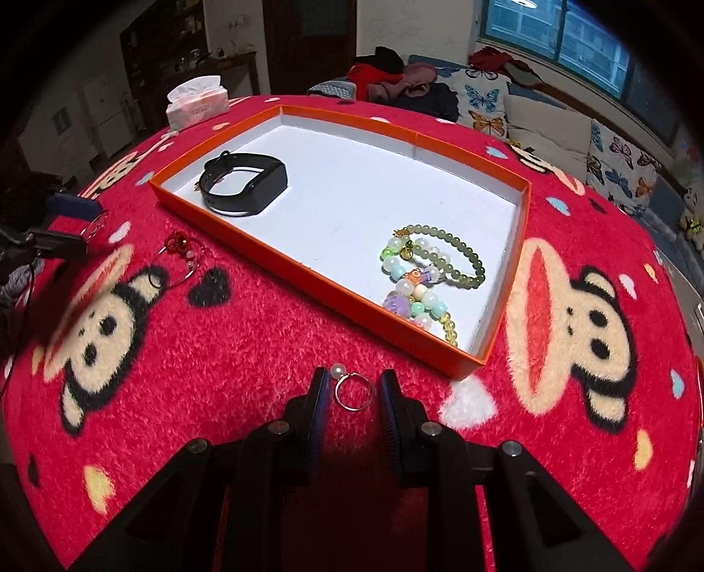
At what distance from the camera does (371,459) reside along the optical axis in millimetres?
107

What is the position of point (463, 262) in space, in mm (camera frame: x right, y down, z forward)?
(73, -28, 167)

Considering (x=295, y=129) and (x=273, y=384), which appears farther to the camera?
(x=295, y=129)

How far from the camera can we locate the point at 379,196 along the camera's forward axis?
20.1 cm

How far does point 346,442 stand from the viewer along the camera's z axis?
0.111 metres

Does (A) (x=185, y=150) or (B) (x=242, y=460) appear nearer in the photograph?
(B) (x=242, y=460)

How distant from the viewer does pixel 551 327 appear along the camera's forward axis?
14.2 cm

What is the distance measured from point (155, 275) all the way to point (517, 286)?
0.257 metres

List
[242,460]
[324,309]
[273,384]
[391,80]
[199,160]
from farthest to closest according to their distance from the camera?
1. [391,80]
2. [199,160]
3. [324,309]
4. [273,384]
5. [242,460]

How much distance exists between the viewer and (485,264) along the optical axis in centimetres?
16.7

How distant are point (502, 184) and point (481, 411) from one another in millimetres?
198

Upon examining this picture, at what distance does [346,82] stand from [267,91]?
4.810 ft

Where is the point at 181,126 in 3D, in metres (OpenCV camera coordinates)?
(-0.313, -0.326, 0.342)

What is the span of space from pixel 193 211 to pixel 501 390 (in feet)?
0.738

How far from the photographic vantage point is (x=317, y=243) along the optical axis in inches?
6.81

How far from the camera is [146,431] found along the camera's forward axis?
10.1cm

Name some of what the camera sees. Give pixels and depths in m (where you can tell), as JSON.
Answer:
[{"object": "pink tissue pack", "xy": [198, 104], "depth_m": 0.326}, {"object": "orange tray", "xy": [343, 304], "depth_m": 0.130}, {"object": "small pearl ring", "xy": [350, 392]}, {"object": "black wristband", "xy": [244, 181]}, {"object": "red charm", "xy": [181, 249], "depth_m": 0.166}]

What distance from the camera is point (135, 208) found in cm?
21.1
